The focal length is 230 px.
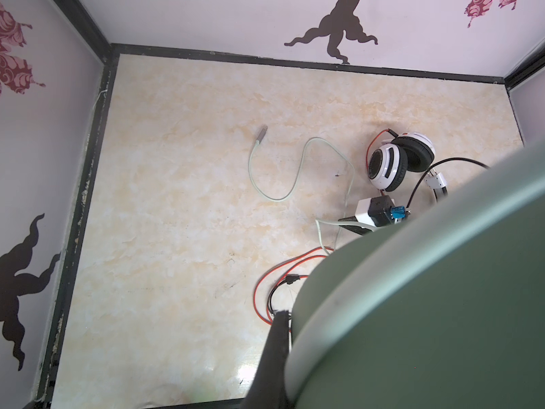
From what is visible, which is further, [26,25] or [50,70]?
[50,70]

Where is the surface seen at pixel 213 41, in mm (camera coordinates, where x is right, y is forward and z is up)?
(-149, 589, 395)

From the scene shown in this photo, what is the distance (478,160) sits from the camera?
0.572 metres

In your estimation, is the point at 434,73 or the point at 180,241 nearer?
the point at 180,241

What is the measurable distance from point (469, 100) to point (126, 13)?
0.924m

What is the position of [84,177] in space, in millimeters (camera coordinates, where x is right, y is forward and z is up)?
(-419, 552, 60)

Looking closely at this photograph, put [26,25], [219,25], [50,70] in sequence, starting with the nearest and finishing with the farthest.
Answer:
[26,25] < [50,70] < [219,25]

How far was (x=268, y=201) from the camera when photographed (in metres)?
0.522

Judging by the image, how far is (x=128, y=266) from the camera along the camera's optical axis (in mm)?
481

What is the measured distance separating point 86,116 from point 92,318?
420 mm

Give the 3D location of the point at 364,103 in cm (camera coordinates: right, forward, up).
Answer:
(25.2, 59.2, 25.7)

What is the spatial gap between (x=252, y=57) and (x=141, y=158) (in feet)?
1.228

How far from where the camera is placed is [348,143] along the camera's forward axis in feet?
1.849

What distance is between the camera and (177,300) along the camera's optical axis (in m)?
0.472

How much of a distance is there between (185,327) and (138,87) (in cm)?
51.6

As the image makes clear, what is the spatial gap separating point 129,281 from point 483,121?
963 mm

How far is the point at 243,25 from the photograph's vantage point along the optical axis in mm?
551

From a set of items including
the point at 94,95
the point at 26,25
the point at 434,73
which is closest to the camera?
the point at 26,25

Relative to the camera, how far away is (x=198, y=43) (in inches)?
23.54

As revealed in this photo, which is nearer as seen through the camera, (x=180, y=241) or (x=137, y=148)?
(x=180, y=241)

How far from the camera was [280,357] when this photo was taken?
0.071 metres

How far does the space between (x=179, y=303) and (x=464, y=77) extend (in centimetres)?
97.1

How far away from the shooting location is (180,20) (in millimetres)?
546
